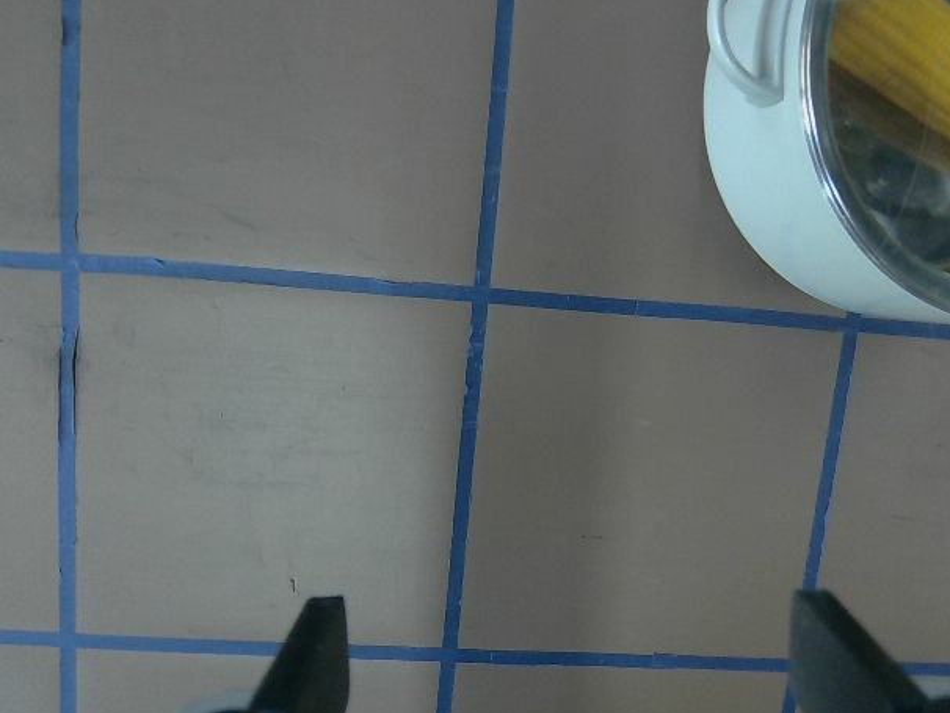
- Compute the distance along the gripper's forward axis from the finger tips to the pot @ column 823, row 182. Give it in meters. Return JSON.
- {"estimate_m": 0.167}
- How far is the corn @ column 903, row 41 from my fingertips, in meters? Return JSON.
- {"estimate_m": 0.335}
- how much do i slide the jaws over and up or down so they're lined up on the pot @ column 823, row 182
Give it in meters. Return JSON. Positive means left and down.
- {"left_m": -0.126, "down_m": -0.113}
